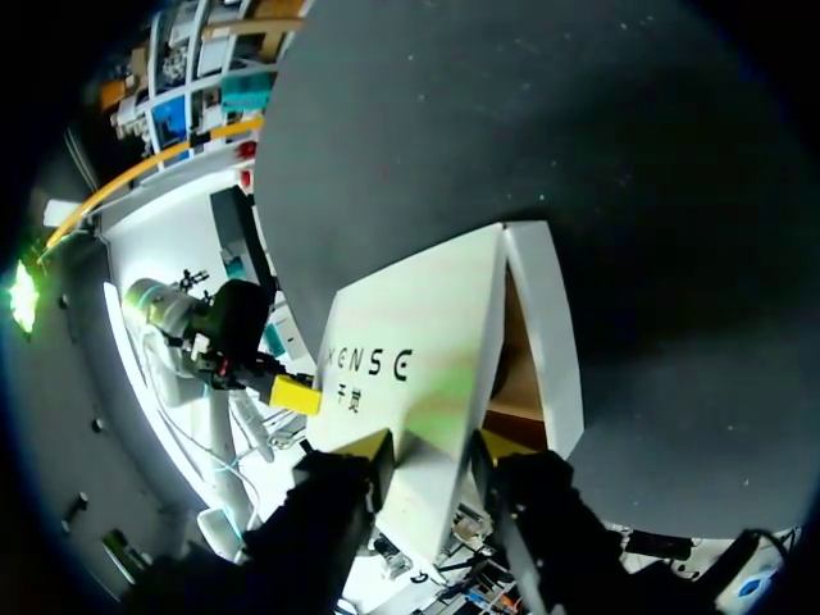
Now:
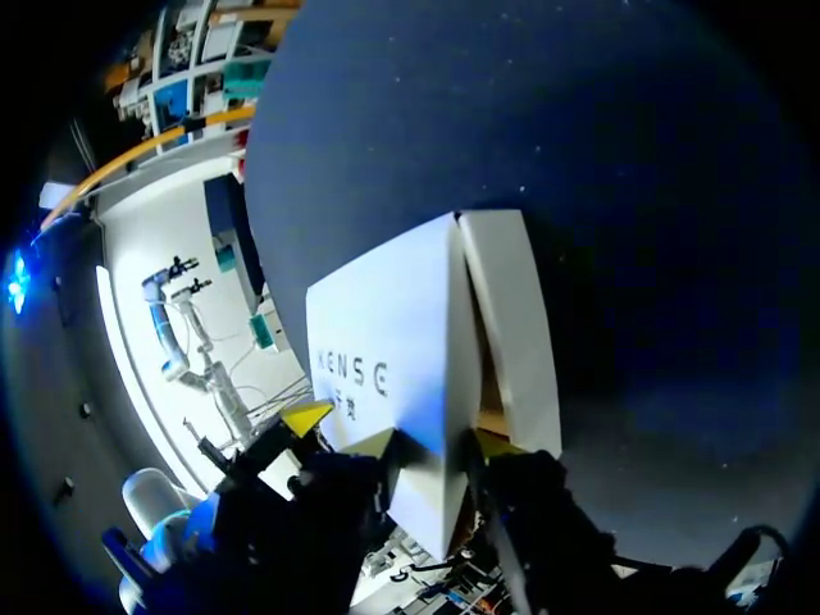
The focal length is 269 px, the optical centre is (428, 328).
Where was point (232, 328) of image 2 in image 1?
hidden
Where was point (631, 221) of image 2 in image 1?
[634, 222]
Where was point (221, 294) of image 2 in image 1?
hidden
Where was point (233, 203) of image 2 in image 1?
[241, 214]
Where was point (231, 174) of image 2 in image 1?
[236, 187]
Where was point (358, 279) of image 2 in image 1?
[398, 281]
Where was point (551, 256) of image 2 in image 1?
[570, 255]
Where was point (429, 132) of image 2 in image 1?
[456, 147]
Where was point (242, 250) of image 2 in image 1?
[253, 261]
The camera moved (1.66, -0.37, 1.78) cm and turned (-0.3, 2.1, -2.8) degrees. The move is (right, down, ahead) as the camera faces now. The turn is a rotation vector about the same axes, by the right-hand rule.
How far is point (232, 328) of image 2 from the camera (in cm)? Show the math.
In image 1: hidden, so can't triangulate
Depth ~ 237.5 cm
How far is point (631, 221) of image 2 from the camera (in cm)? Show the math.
In image 1: (634, 222)
Lens distortion: too large to triangulate
Depth ~ 7.2 cm
